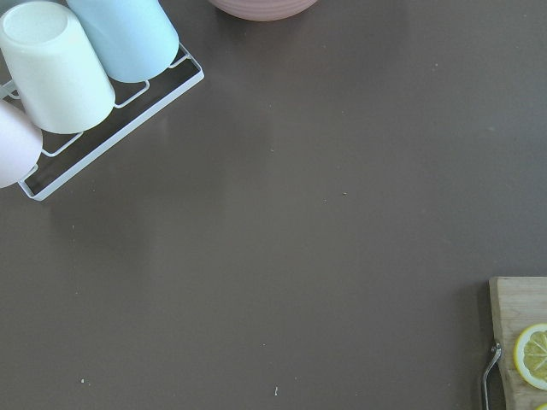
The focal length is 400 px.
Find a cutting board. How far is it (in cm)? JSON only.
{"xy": [517, 298], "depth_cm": 38.1}
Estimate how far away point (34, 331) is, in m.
0.39
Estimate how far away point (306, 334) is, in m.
0.39
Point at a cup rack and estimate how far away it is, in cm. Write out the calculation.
Pixel: (67, 154)
Edge pixels: (19, 184), (190, 54)
Apparent size = √((190 − 19)² + (184 − 54)²) = 215 px
Physical size ≈ 22.9 cm
Depth = focal length × physical size / apparent size = 400 × 22.9 / 215 = 42.6 cm
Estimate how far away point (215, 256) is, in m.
0.41
